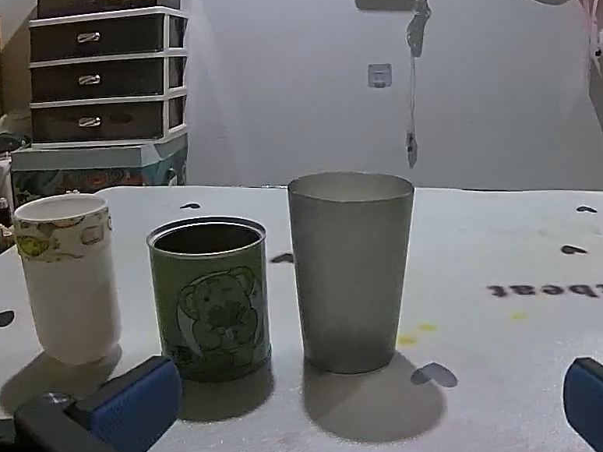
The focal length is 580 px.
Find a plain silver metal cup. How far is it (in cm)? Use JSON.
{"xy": [349, 218], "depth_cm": 32.3}
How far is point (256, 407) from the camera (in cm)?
31.8
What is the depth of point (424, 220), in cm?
67.3
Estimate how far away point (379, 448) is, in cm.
28.6
